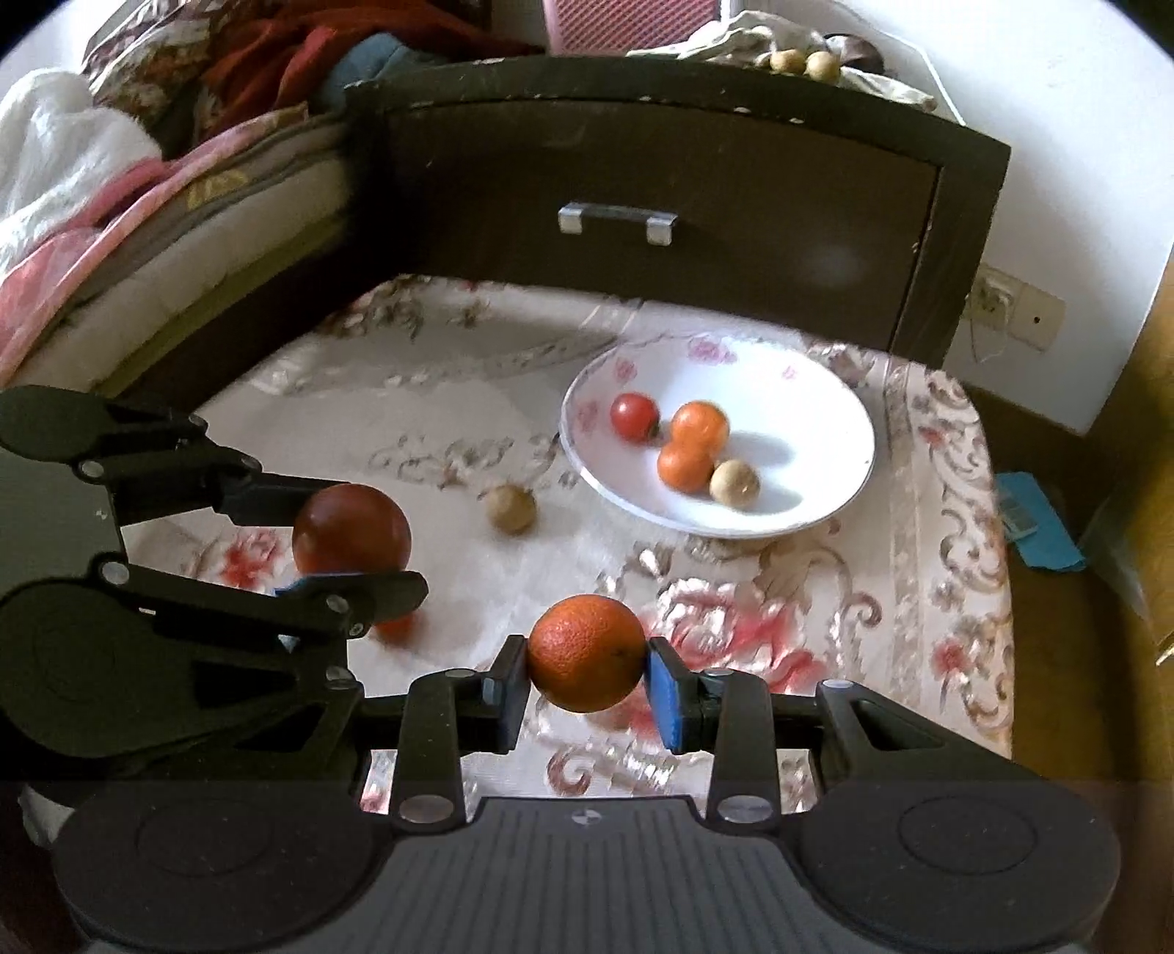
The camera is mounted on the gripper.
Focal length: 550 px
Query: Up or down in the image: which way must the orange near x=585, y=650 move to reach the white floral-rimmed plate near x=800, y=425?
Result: up
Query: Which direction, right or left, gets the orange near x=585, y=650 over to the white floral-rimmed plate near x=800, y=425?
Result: right
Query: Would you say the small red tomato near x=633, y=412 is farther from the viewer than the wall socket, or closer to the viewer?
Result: closer
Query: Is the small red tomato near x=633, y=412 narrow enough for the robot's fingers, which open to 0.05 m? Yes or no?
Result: yes
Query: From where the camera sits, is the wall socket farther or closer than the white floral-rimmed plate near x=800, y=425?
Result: farther
